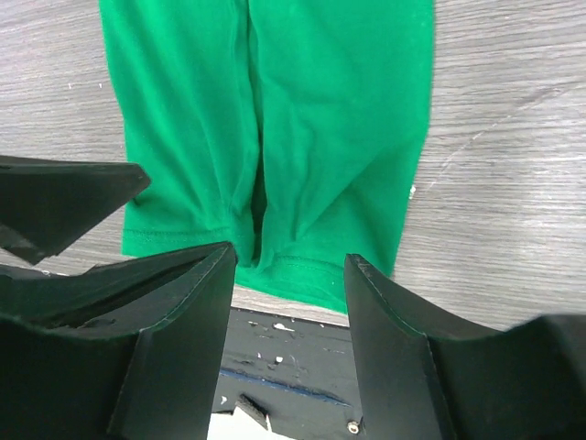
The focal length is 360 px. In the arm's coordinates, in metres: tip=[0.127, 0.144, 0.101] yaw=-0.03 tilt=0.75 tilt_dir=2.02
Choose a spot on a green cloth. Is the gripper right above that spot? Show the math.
Green cloth: at (276, 115)
Going straight down, the gripper lands at: (341, 222)
Gap right in the picture: about -0.042 m
Gap up in the picture: about 0.065 m
Picture right, in the arm's axes = (cos(yaw), sin(yaw)) = (cos(-0.03), sin(-0.03)) = (1.000, -0.030)
Picture up, in the arm's axes = (-sin(yaw), cos(yaw)) = (0.030, 1.000)
Move = gap right * picture right + gap up * picture up = -0.042 * (1.000, -0.030) + 0.065 * (0.030, 1.000) = (-0.040, 0.066) m
Goal = tip + move = (0.127, 0.144) + (-0.040, 0.066) = (0.087, 0.210) m
Length of the move = sqrt((-0.040)^2 + 0.066^2) = 0.077 m
Lined up (within 0.02 m)? 0.077 >= 0.02, so no
